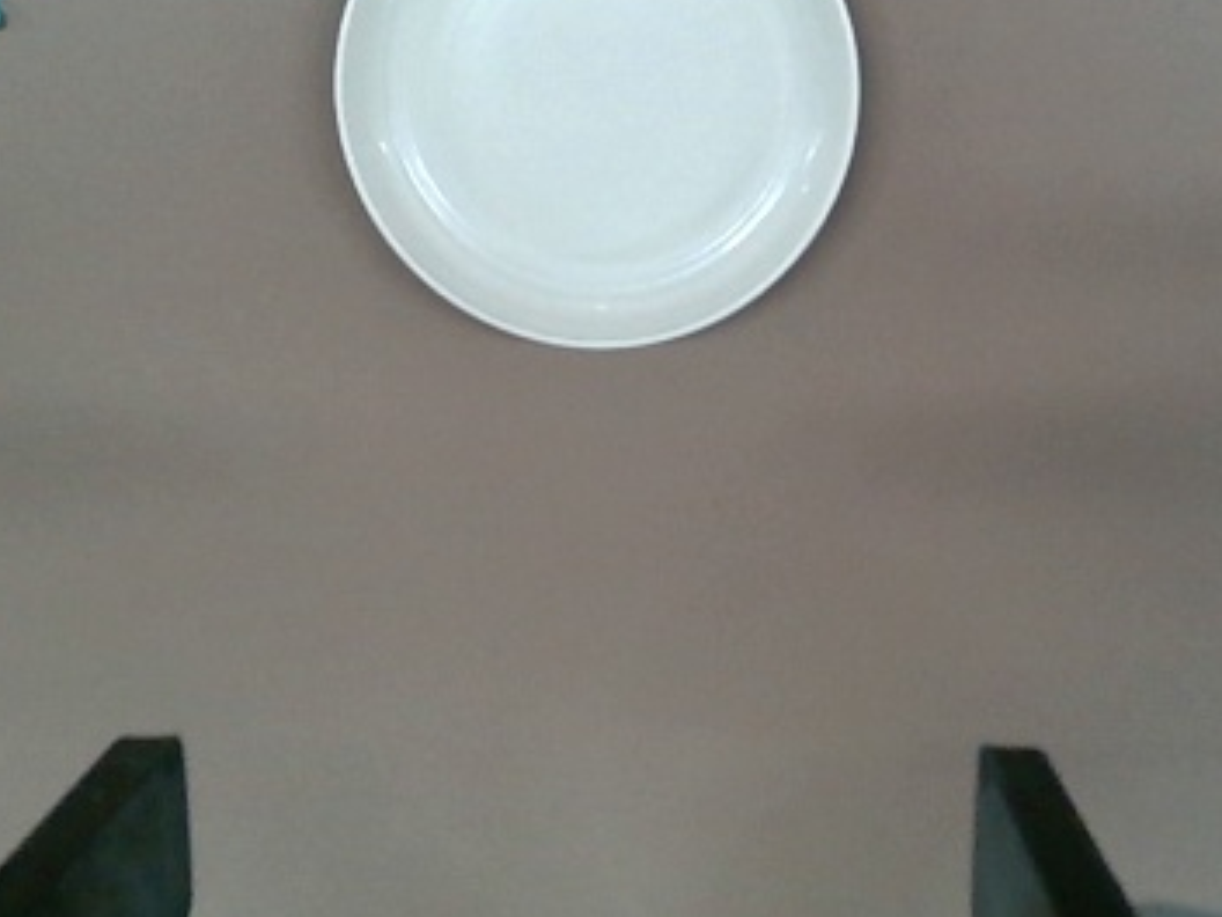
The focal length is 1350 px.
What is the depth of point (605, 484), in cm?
57.6
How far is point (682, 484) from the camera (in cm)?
57.5
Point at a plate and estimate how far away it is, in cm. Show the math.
Location: (598, 57)
Edge pixels: (338, 86), (859, 86)
Size in the image = 859 - 338 = 521 px
True size ≈ 19.8 cm
Distance = focal length · true size / size in the image = 1350 · 19.8 / 521 = 51.3 cm
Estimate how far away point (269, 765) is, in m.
0.615
